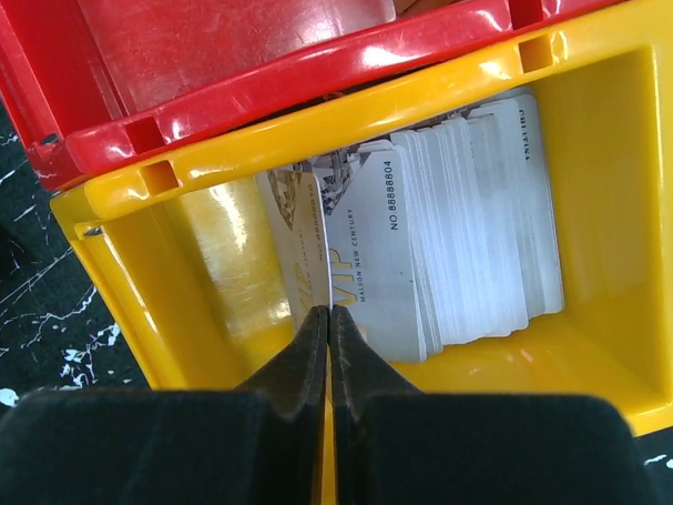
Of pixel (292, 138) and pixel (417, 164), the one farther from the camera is pixel (417, 164).
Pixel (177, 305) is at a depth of 0.166 m.
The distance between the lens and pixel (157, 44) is 0.160 m.
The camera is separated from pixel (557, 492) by 0.029 m.
